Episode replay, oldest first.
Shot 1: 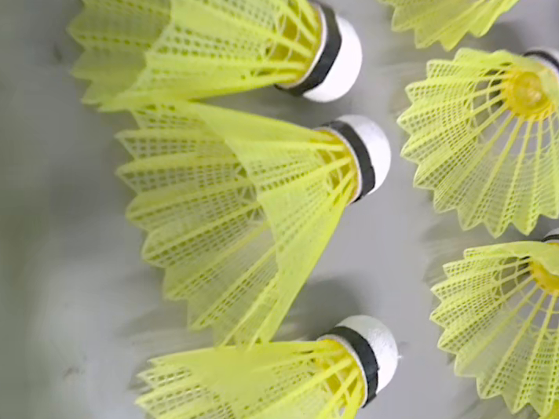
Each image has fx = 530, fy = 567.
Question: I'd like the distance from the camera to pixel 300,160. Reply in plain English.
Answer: Along the camera's viewing axis, pixel 300,160 is 13.3 centimeters out.

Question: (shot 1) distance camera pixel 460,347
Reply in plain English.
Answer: Pixel 460,347 is at a depth of 21.0 centimeters.

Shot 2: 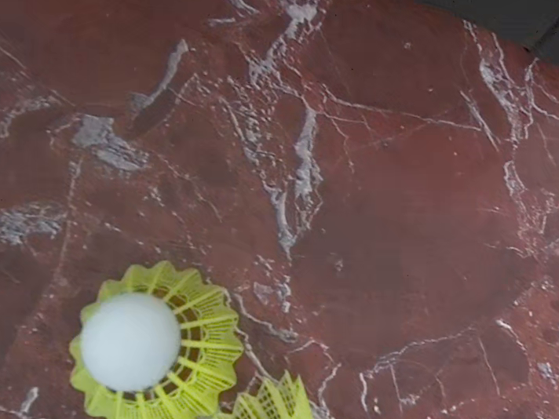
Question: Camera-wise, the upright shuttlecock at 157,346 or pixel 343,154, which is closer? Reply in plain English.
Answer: From the camera's viewpoint, the closer of the upright shuttlecock at 157,346 and pixel 343,154 is the upright shuttlecock at 157,346.

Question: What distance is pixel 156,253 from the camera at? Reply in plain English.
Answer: The distance between the lens and pixel 156,253 is 22.8 centimeters.

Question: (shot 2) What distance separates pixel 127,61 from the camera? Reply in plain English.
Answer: The depth of pixel 127,61 is 24.9 centimeters.

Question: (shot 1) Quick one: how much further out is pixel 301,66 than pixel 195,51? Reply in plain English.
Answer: The depth of pixel 301,66 exceeds that of pixel 195,51 by 3.2 centimeters.

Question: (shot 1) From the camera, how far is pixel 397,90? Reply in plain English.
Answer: The camera depth at pixel 397,90 is 19.7 centimeters.

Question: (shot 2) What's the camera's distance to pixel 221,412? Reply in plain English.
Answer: Pixel 221,412 lies at roughly 21.4 centimeters from the camera.

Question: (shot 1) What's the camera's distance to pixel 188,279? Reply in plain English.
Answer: The estimated depth of pixel 188,279 from the camera is 16.5 centimeters.

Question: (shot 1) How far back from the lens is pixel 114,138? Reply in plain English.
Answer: The range from the camera to pixel 114,138 is 16.0 centimeters.

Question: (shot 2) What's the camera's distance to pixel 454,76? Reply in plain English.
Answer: Pixel 454,76 appears at a camera distance of 26.6 centimeters.

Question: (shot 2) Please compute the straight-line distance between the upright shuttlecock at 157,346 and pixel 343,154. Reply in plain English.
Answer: The segment joining the upright shuttlecock at 157,346 and pixel 343,154 has a length of 13.1 centimeters.

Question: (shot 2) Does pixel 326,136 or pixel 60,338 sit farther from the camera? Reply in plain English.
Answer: When pixel 326,136 and pixel 60,338 are compared by camera distance, the farther is pixel 326,136.

